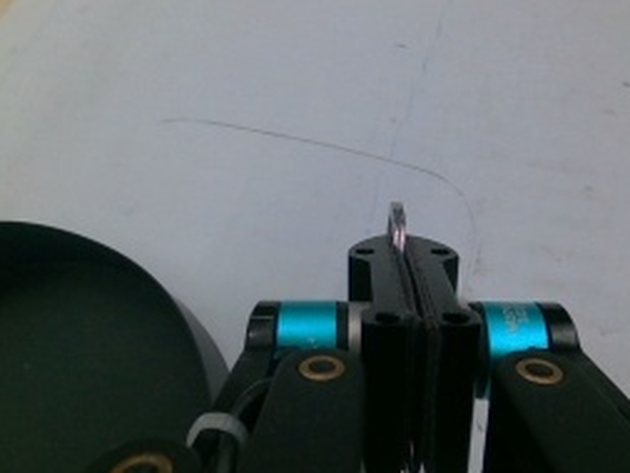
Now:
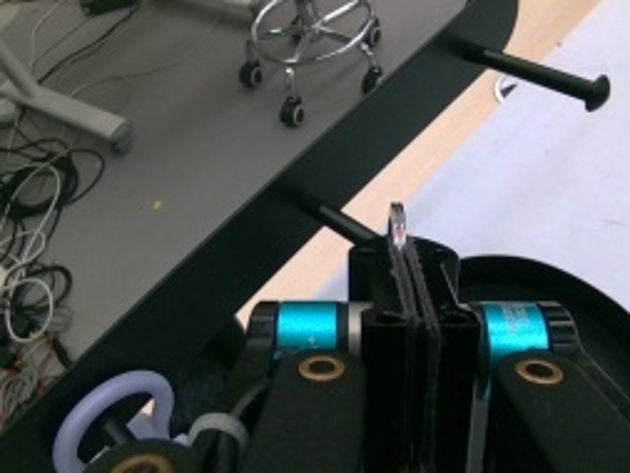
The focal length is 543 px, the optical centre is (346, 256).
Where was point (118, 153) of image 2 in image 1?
out of view
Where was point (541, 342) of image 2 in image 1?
on the gripper
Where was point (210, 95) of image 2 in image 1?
out of view
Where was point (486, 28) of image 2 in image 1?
out of view
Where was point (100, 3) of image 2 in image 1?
out of view
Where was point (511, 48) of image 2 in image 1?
out of view
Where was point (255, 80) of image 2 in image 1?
out of view
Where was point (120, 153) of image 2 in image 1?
out of view
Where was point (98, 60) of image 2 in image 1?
out of view
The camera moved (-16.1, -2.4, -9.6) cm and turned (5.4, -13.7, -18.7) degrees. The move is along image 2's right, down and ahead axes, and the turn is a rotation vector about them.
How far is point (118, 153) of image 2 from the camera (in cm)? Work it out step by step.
In image 1: out of view, so can't triangulate
Depth by eye ~ 142.2 cm
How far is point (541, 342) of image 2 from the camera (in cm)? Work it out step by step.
In image 1: it moves with the camera, so can't triangulate
Depth by eye ~ 8.4 cm
